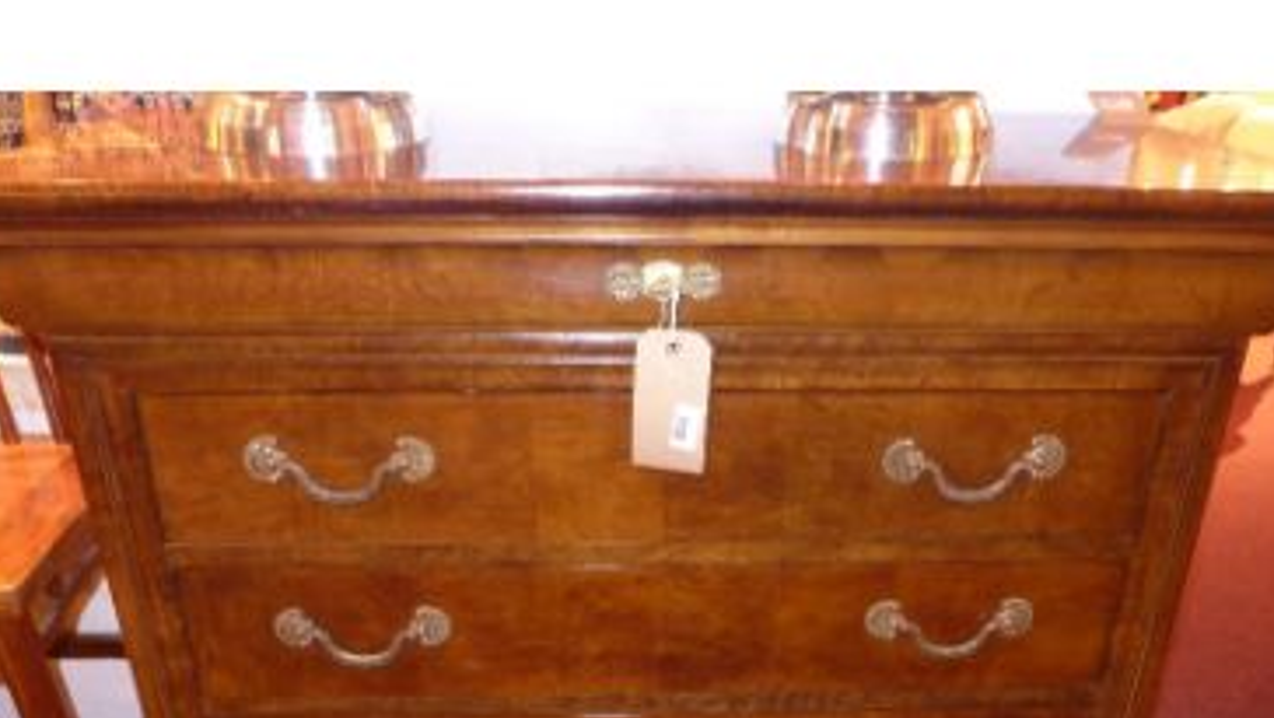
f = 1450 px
How long is the white paper price tag in reality?
Options: 12 cm | 6 cm | 21 cm
12 cm
Along its longest axis, how long is the drawer front near <624, 502>?
Options: 89 cm | 153 cm | 51 cm | 266 cm
89 cm
Would the white paper price tag make it through a 10 cm-wide passage?
Options: No | Yes
Yes
